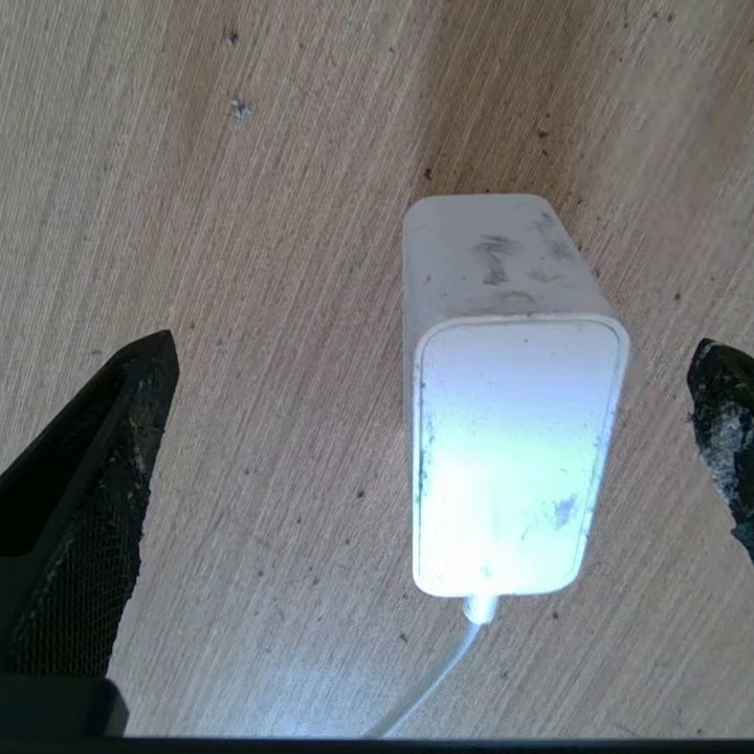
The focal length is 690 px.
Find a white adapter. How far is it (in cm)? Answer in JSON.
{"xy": [514, 331], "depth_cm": 9.0}
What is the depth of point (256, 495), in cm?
15.7
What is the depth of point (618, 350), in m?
0.092
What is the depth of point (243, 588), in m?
0.165
